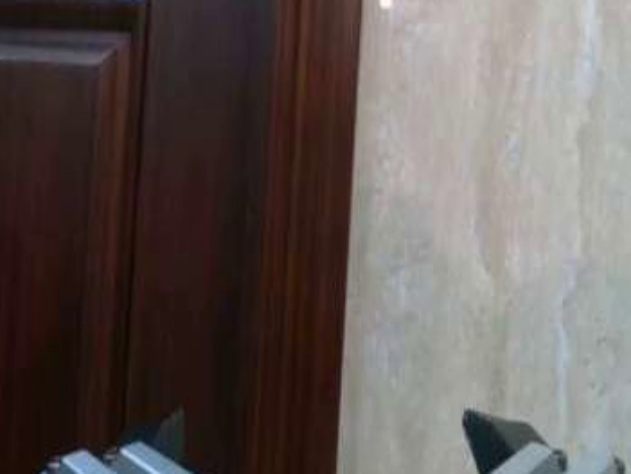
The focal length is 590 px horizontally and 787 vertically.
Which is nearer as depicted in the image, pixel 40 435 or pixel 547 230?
pixel 547 230

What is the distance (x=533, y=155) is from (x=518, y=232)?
0.04 m

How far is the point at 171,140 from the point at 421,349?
25.3 cm

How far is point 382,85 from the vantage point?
380mm

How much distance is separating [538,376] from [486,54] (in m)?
0.16

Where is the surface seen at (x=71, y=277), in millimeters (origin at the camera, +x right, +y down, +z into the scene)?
(-214, 26, 502)

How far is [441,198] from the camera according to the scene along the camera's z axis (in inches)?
14.77

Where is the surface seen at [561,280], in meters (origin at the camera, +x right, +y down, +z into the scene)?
(0.153, 0.020, 0.367)

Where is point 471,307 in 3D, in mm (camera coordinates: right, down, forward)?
(99, 33, 372)

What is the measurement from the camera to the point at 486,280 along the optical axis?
371mm

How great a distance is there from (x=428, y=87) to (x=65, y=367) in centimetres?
35.4

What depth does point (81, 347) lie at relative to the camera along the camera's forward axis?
0.50 metres

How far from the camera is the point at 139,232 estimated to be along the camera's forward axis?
495mm

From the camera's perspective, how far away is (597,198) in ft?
1.20

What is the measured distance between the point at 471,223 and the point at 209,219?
0.726 ft

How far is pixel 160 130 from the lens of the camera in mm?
494

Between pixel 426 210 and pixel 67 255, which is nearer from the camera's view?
pixel 426 210

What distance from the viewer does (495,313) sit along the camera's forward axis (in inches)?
14.58

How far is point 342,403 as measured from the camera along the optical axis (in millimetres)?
375

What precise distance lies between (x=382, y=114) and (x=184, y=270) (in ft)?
0.68
